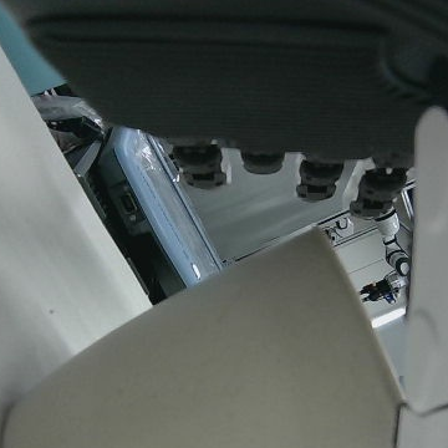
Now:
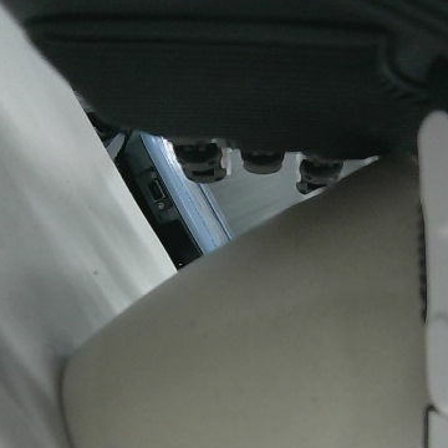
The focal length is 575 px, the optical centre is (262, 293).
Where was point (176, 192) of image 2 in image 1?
[147, 204]
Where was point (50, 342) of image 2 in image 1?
out of view
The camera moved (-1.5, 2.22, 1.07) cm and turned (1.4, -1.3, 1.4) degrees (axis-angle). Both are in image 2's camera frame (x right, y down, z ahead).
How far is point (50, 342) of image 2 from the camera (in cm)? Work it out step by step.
In image 1: out of view, so can't triangulate
Estimated depth ≈ 15.9 cm
